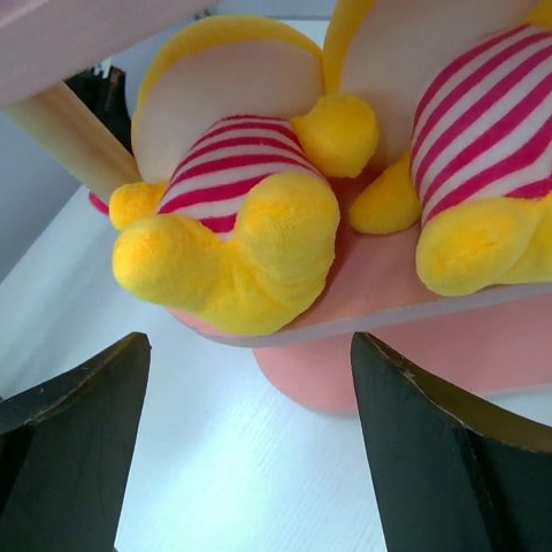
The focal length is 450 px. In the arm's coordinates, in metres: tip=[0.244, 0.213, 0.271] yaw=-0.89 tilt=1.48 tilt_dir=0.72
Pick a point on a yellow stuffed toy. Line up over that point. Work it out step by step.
Yellow stuffed toy: pixel (229, 227)
Where the gripper would land: (387, 476)
Error right in the picture ≈ -0.007 m
Error up in the picture ≈ 0.050 m
Picture right, in the arm's axes = (cos(yaw), sin(yaw)) = (cos(-0.89), sin(-0.89)) = (0.629, -0.777)
Picture up, in the arm's axes = (-sin(yaw), cos(yaw)) = (0.777, 0.629)
Move = error right × picture right + error up × picture up = -0.007 × (0.629, -0.777) + 0.050 × (0.777, 0.629) = (0.034, 0.037) m
Target = tip + move = (0.244, 0.213) + (0.034, 0.037) = (0.278, 0.250) m
Length of the move = √(0.034² + 0.037²) = 0.050 m
Lined up before moving (within 0.02 m)? 0.050 ≥ 0.02, so no
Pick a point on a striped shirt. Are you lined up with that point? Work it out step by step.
Striped shirt: pixel (495, 114)
Where the gripper would land: (387, 476)
Error right in the picture ≈ 0.094 m
Error up in the picture ≈ 0.065 m
Picture right, in the arm's axes = (cos(yaw), sin(yaw)) = (cos(-0.89), sin(-0.89)) = (0.629, -0.777)
Picture up, in the arm's axes = (-sin(yaw), cos(yaw)) = (0.777, 0.629)
Move = error right × picture right + error up × picture up = 0.094 × (0.629, -0.777) + 0.065 × (0.777, 0.629) = (0.110, -0.032) m
Target = tip + move = (0.244, 0.213) + (0.110, -0.032) = (0.354, 0.181) m
Length of the move = √(0.110² + (-0.032)²) = 0.115 m
Lined up (within 0.02 m)? 0.115 ≥ 0.02, so no
